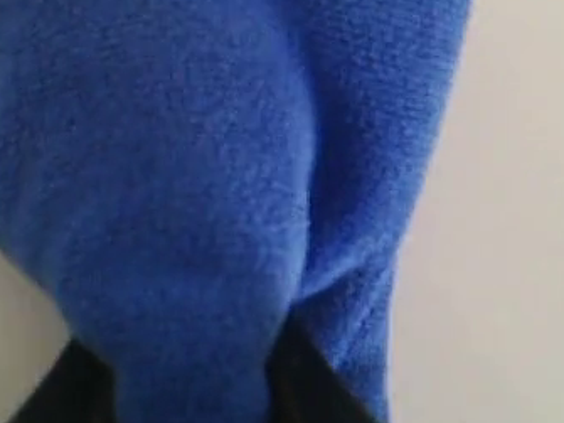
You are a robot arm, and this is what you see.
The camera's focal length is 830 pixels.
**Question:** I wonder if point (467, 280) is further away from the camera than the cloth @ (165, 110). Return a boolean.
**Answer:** true

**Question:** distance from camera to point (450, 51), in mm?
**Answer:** 114 millimetres

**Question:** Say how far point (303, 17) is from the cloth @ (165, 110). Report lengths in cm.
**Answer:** 2.2 centimetres

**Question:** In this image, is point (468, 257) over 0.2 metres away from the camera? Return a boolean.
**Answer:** false

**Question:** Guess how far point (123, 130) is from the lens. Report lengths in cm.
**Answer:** 9.8 centimetres

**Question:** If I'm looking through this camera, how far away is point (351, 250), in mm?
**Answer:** 114 millimetres

